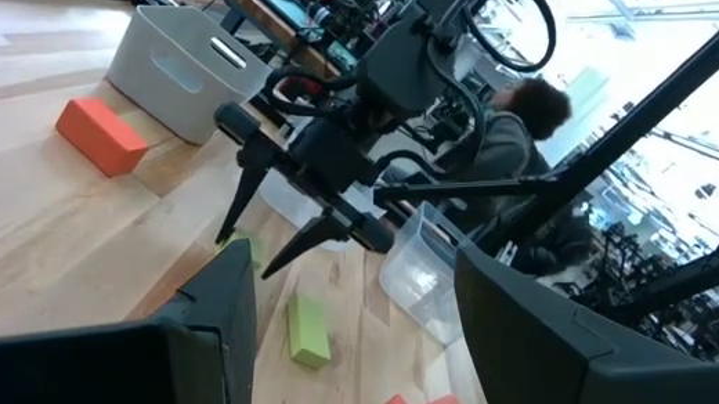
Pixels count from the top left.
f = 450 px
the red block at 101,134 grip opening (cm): 3.9
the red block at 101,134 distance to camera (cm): 34.9
